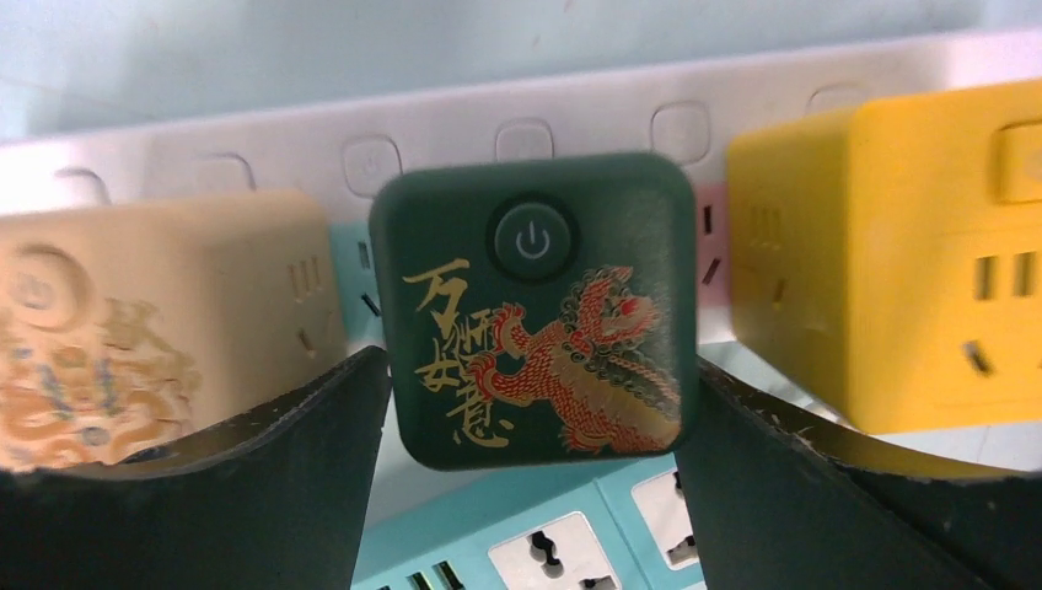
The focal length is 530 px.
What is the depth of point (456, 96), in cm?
14.1
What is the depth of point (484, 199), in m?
0.087
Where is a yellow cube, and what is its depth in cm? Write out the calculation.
Position in the image: (884, 189)
Endpoints: (883, 100), (895, 432)
Size in pixels = sqrt((895 - 883)^2 + (432 - 100)^2) = 332 px
Actual size ≈ 5.7 cm
Depth = focal length * actual size / size in pixels = 530 * 5.7 / 332 = 9.1 cm
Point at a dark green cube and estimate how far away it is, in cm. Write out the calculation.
Position in the image: (533, 252)
Endpoints: (384, 323), (694, 300)
Size in pixels = sqrt((694 - 384)^2 + (323 - 300)^2) = 311 px
Actual size ≈ 5.4 cm
Depth = focal length * actual size / size in pixels = 530 * 5.4 / 311 = 9.2 cm
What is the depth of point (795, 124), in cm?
10.5
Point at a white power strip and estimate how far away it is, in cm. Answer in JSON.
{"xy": [327, 150], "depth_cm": 14.4}
